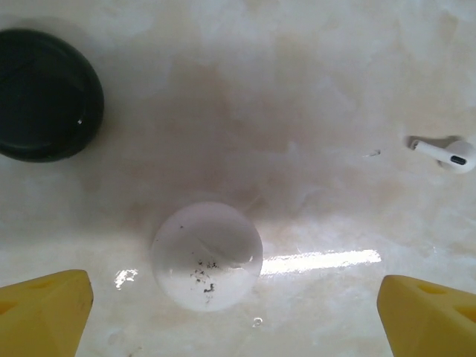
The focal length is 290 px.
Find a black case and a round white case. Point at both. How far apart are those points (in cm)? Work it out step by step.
Black case: at (44, 93), depth ≈ 10.5 cm
Round white case: at (207, 254), depth ≈ 12.3 cm
Offset in the image plane ≈ 8.5 cm
Depth offset = 12.3 - 10.5 = 1.8 cm
Straight-line distance = √(offset in the image plane² + depth offset²) = √(8.5² + 1.8²) = 8.7 cm
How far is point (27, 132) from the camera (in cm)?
10.6
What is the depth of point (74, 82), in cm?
10.9
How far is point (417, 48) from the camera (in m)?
0.14
